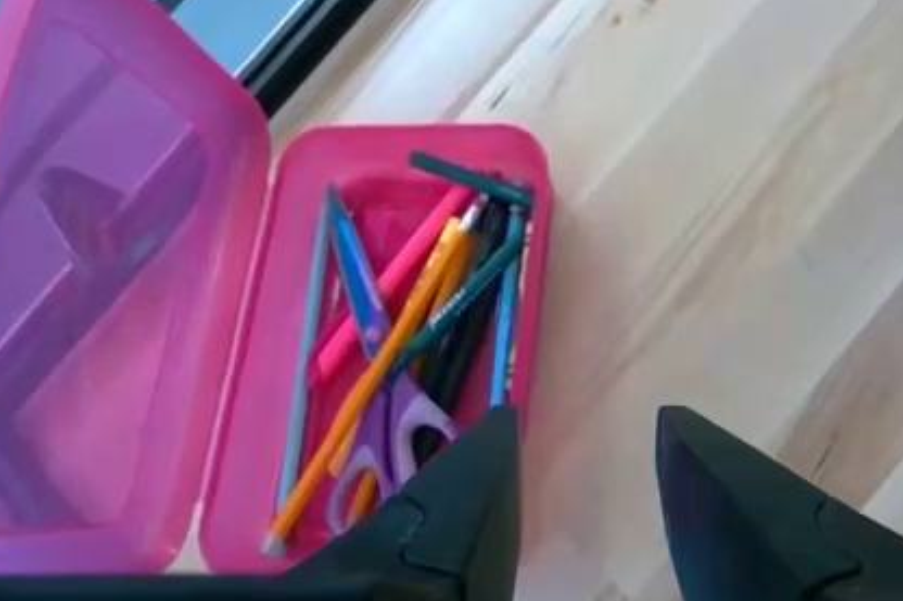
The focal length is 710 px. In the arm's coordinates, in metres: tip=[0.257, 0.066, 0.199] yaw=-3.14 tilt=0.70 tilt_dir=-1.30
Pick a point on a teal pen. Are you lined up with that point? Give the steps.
Teal pen: pixel (439, 324)
Going straight down, the gripper lands at: (668, 512)
Gap right in the image ≈ -0.097 m
Gap up in the image ≈ 0.083 m
Image right, in the arm's axes = (cos(yaw), sin(yaw)) = (cos(-3.14), sin(-3.14)) = (-1.000, -0.002)
Image up, in the arm's axes = (-sin(yaw), cos(yaw)) = (0.002, -1.000)
Move = gap right × image right + gap up × image up = -0.097 × (-1.000, -0.002) + 0.083 × (0.002, -1.000) = (0.097, -0.083) m
Target = tip + move = (0.257, 0.066) + (0.097, -0.083) = (0.354, -0.017) m
Distance to move = √(0.097² + (-0.083)²) = 0.128 m
Lined up (within 0.02 m)? 0.128 ≥ 0.02, so no
